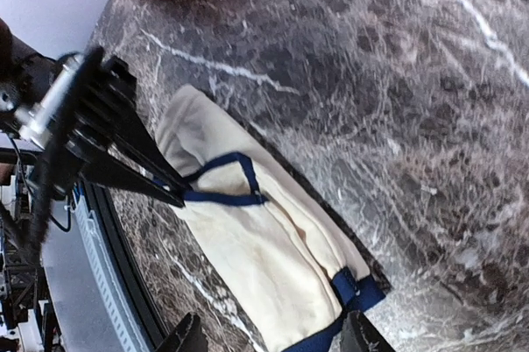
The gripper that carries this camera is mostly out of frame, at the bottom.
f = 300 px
how far is the fabric at (291, 267) off the gripper centerline, left or right, in inches? Reply in plain English.
For the fabric at (291, 267): 0.4 inches to the right.
how much further does the gripper need to advance to be level with the fabric at (291, 267)
I need it in inches. Reply in plain English.
I'd say 2.5 inches.
